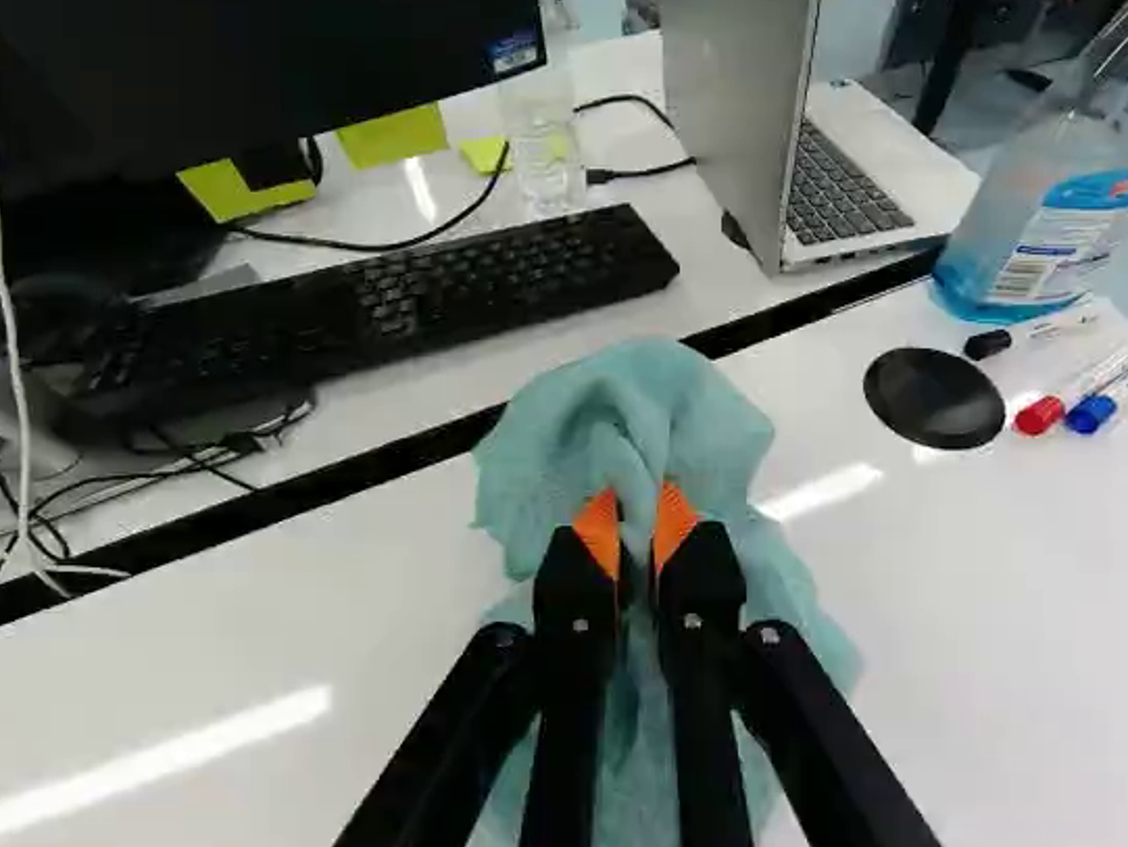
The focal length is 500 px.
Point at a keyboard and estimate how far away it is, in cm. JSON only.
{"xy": [176, 361], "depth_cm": 34.7}
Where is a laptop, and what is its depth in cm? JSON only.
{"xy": [818, 174], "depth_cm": 47.1}
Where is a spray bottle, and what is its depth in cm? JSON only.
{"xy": [1093, 155], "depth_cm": 28.4}
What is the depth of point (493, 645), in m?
0.12
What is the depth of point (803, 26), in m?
0.27
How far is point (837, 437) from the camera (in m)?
0.33
